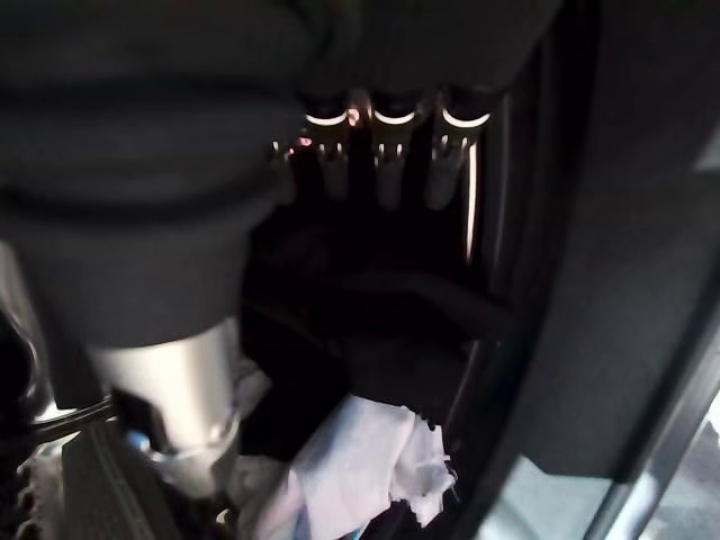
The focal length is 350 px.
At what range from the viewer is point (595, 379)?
0.139 m

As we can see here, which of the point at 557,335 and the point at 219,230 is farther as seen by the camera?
the point at 557,335

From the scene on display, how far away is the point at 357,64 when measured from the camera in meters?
0.064

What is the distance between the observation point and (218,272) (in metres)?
0.063

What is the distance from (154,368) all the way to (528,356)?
13.7 centimetres

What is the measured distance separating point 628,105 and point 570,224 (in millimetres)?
43

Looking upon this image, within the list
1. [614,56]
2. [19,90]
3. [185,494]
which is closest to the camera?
[19,90]

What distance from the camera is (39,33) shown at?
38 mm

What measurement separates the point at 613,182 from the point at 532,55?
0.176ft

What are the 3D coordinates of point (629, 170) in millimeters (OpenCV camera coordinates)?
(103, -42, 127)

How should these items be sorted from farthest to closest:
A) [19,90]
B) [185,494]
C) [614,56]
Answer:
[614,56], [185,494], [19,90]

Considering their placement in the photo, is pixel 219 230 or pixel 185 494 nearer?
pixel 219 230

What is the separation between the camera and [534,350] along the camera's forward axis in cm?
14.4

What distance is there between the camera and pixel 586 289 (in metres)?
0.134

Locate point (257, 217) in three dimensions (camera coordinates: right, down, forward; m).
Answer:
(-0.015, -0.012, 0.062)

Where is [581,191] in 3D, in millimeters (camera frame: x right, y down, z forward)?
(87, -35, 131)

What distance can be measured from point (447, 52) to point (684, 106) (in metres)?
0.112

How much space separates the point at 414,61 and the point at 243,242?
45 mm

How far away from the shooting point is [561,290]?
5.37 inches

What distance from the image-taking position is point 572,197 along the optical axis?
0.431 feet

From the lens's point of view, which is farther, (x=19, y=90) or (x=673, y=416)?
(x=673, y=416)

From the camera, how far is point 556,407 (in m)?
0.146
